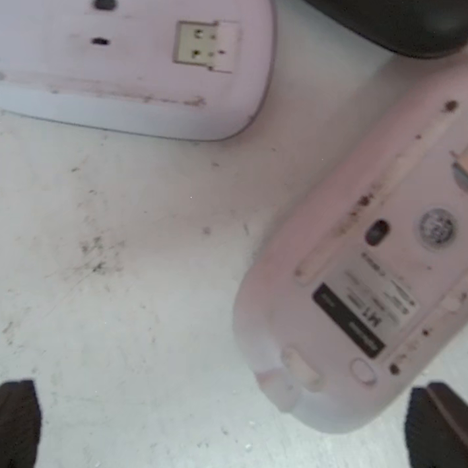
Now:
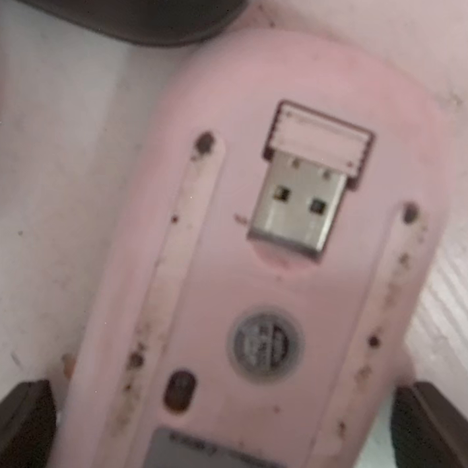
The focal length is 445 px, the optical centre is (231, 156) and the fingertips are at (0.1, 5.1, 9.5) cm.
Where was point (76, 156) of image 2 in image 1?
[323, 111]
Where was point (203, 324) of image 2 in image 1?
[407, 200]
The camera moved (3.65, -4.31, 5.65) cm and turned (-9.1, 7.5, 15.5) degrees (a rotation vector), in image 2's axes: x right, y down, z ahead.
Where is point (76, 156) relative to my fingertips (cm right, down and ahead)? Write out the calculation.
Match in image 1: (323, 111)
Lens distortion: small
With the camera's turn undone = (323, 111) rotated by (9.1, -7.5, -15.5) degrees = (241, 24)
Disparity in x = 241 − 76 = 165 px
Pixels from centre = 241 − 231 = 10 px
Depth = (focal length × move right − pixels from centre × move ahead) / disparity = (445 × 3.65 − 10 × 5.65) / 165 = (1624.25 − 56.5) / 165 = 1567.75 / 165 = 9.5 cm
Right of the camera = (x − centre x) × depth / focal length = (76 − 231) × 9.5 / 445 = -3.3 cm
Down from the camera = (y − centre y) × depth / focal length = (156 − 156) × 9.5 / 445 = 0.0 cm
Offset = (right, down, depth) − fingertips = (-3.3, 0.0, 9.5) − (0.1, 5.1, 9.5) = (-3.4, -5.1, 0.0) cm
If I closed now, would that point be between the fingertips? no
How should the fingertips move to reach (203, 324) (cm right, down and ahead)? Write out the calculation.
Match in image 1: (407, 200)
Lens distortion: small
With the camera's turn undone = (407, 200) rotated by (9.1, -7.5, -15.5) degrees = (340, 90)
Disparity in y = 90 − 324 = -234 px
Pixels from centre = 90 − 156 = -66 px
Depth = (focal length × move down − pixels from centre × move ahead) / disparity = (445 × (-4.31) − (-66) × 5.65) / (-234) = (-1917.95 − (-372.9)) / (-234) = -1545.05 / (-234) = 6.6 cm
Right of the camera ≈ -0.4 cm
Down from the camera ≈ 2.3 cm
Offset = (right, down, depth) − fingertips = (-0.4, 2.3, 6.6) − (0.1, 5.1, 9.5) = (-0.5, -2.8, -2.9) cm
If I closed now, would that point be between the fingertips? no
